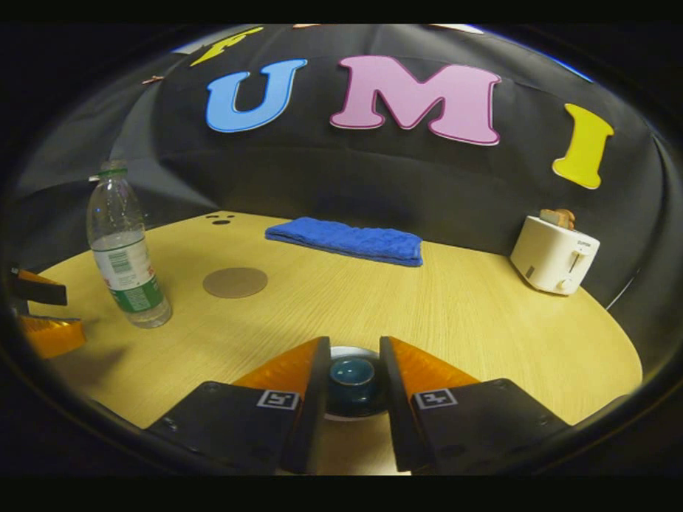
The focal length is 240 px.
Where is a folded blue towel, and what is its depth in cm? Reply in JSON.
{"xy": [346, 241], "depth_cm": 54.3}
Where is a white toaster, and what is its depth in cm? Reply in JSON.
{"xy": [553, 254], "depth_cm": 36.6}
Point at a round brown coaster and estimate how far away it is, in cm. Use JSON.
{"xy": [235, 282], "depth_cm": 35.1}
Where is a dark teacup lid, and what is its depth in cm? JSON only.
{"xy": [352, 372], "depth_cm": 11.1}
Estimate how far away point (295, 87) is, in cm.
46.6
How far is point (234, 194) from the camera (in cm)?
72.3
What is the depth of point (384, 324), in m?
0.295
